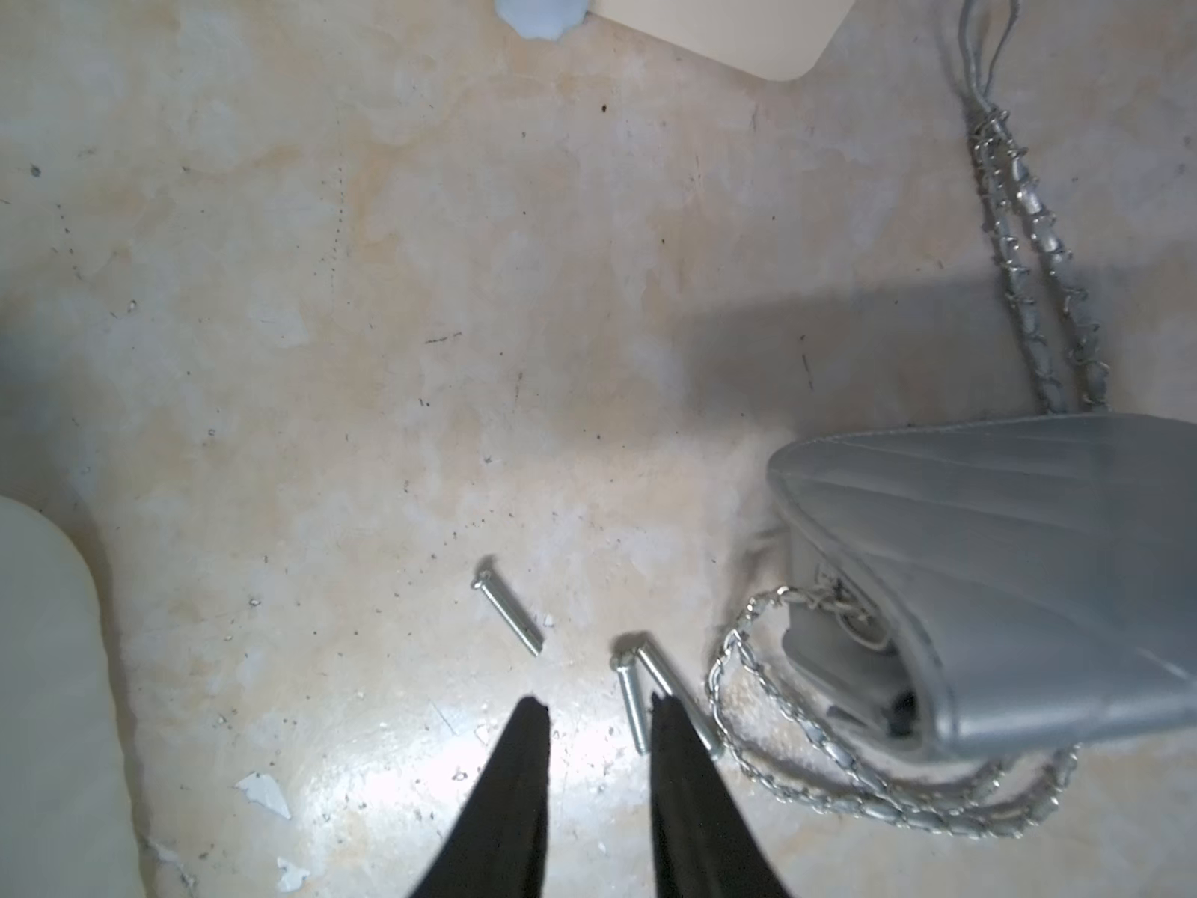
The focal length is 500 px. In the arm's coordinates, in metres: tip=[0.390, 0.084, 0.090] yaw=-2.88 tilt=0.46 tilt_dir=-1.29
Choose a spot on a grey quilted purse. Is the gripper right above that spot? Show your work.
Grey quilted purse: at (1050, 575)
Spot straight below the gripper: (575, 599)
Error right in the picture ≈ 0.088 m
Error up in the picture ≈ 0.028 m
Picture right, in the arm's axes = (cos(yaw), sin(yaw)) = (cos(-2.88), sin(-2.88)) = (-0.966, -0.259)
Picture up, in the arm's axes = (-sin(yaw), cos(yaw)) = (0.259, -0.966)
Move = error right · picture right + error up · picture up = 0.088 · (-0.966, -0.259) + 0.028 · (0.259, -0.966) = (-0.078, -0.050) m
New position = tip + move = (0.390, 0.084) + (-0.078, -0.050) = (0.312, 0.034) m
Length of the move = √((-0.078)² + (-0.050)²) = 0.093 m
Lined up (within 0.02 m)? 0.093 ≥ 0.02, so no
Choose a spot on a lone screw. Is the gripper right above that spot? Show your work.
Lone screw: at (509, 614)
Spot straight below the gripper: (575, 599)
Error right in the picture ≈ -0.022 m
Error up in the picture ≈ -0.004 m
Picture right, in the arm's axes = (cos(yaw), sin(yaw)) = (cos(-2.88), sin(-2.88)) = (-0.966, -0.259)
Picture up, in the arm's axes = (-sin(yaw), cos(yaw)) = (0.259, -0.966)
Move = error right · picture right + error up · picture up = -0.022 · (-0.966, -0.259) + (-0.004) · (0.259, -0.966) = (0.020, 0.010) m
New position = tip + move = (0.390, 0.084) + (0.020, 0.010) = (0.410, 0.094) m
Length of the move = √(0.020² + 0.010²) = 0.022 m
Lined up (within 0.02 m)? 0.022 ≥ 0.02, so no
